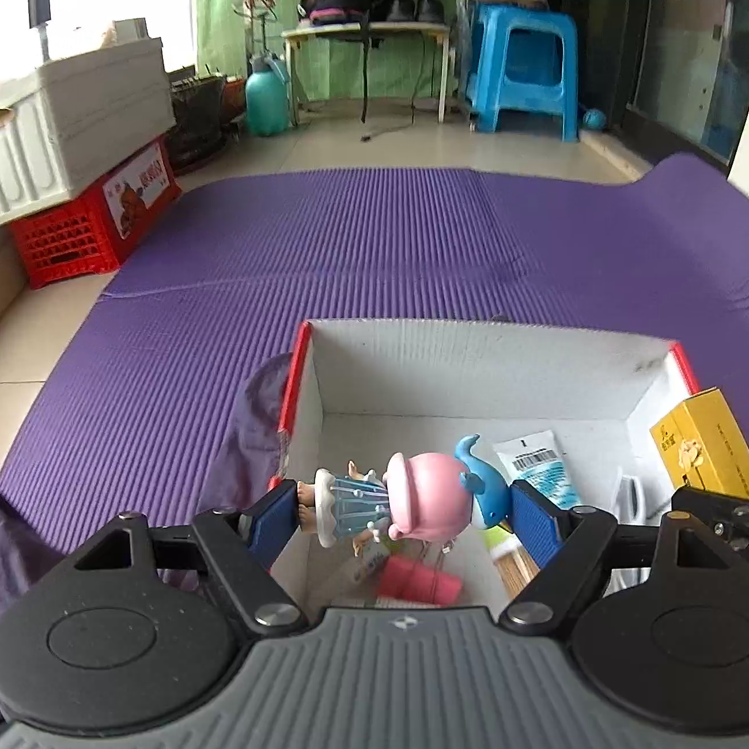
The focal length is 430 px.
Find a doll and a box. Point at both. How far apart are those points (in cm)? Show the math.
Doll: pixel (429, 495), depth ≈ 12.6 cm
Box: pixel (704, 451), depth ≈ 14.6 cm
Offset across the image ≈ 11.7 cm
Depth offset = 14.6 - 12.6 = 2.0 cm
Straight-line distance = √(offset across the image² + depth offset²) = √(11.7² + 2.0²) = 11.9 cm
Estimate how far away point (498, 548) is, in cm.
25.7
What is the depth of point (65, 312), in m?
0.513
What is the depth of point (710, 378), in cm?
42.4
